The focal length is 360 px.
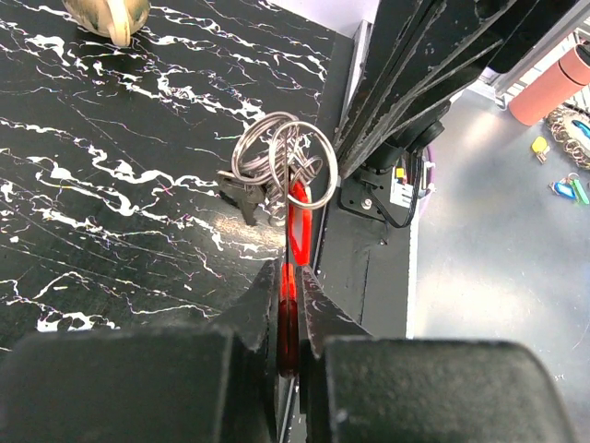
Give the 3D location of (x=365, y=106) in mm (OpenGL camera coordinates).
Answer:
(27, 46, -139)

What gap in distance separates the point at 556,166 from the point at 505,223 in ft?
0.718

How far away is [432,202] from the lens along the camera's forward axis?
0.521 meters

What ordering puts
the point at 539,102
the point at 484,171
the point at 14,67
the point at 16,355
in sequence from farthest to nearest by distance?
the point at 539,102 → the point at 484,171 → the point at 14,67 → the point at 16,355

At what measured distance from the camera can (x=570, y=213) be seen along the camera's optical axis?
613 millimetres

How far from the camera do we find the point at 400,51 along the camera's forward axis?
0.403 feet

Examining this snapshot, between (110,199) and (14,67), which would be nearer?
(110,199)

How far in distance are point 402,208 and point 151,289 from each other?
0.335 metres

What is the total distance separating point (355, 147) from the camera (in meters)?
0.152

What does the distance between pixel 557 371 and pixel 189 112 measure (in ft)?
1.912

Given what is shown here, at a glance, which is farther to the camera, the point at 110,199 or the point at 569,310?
the point at 569,310

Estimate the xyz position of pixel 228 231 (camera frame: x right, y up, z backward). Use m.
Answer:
(-0.077, -0.007, -0.407)

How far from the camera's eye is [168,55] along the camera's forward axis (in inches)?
19.16

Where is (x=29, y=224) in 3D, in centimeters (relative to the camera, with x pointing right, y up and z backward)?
(-26.0, 0.0, -34.5)

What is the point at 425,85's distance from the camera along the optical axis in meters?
0.125

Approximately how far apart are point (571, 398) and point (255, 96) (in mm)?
573

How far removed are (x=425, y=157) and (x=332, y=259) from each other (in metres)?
0.250

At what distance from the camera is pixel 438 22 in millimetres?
111

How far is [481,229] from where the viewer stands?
1.735 ft

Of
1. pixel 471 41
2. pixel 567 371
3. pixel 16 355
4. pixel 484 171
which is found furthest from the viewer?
pixel 484 171

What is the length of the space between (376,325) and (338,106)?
0.331 m

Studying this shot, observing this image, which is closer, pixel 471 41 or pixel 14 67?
pixel 471 41

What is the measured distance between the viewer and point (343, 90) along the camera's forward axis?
0.572 m
